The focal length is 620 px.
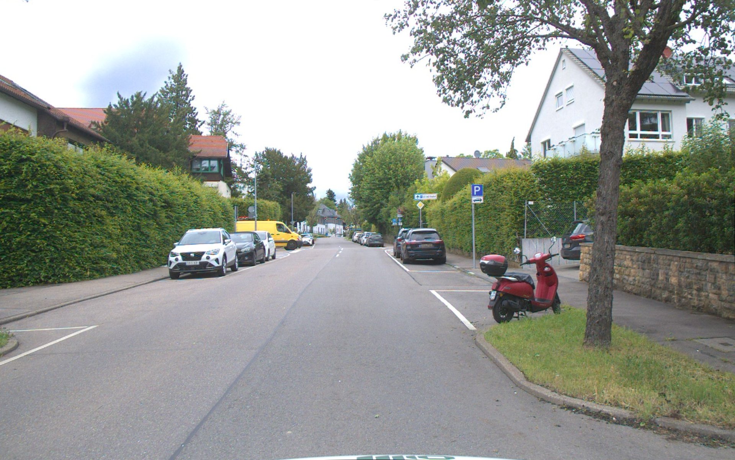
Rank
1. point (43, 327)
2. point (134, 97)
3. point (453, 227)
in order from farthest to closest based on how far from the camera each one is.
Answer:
1. point (134, 97)
2. point (453, 227)
3. point (43, 327)

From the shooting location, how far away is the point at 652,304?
11241mm

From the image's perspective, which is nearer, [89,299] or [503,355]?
[503,355]

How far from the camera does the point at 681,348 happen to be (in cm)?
774

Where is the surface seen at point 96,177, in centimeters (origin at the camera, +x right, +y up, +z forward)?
(-907, 151, 2023)

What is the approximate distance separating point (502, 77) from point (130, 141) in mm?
48370

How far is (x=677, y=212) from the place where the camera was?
11.3 metres

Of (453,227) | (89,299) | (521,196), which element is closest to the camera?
(89,299)

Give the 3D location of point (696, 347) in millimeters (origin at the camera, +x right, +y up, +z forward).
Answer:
(4056, -1442, 7761)

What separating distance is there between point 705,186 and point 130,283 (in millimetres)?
15057

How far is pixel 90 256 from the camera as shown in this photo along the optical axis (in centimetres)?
1891

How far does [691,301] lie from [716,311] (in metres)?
0.78

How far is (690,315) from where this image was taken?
9.93m

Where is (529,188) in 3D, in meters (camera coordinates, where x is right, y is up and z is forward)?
(5.59, 1.29, 22.10)

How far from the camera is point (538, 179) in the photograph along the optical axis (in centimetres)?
2274

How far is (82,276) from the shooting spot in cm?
1875

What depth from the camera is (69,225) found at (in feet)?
60.7

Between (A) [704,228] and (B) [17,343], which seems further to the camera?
(A) [704,228]

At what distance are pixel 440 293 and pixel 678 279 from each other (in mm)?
5240

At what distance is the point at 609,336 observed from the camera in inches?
283

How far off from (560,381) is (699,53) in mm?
4362

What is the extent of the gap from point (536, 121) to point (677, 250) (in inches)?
1418
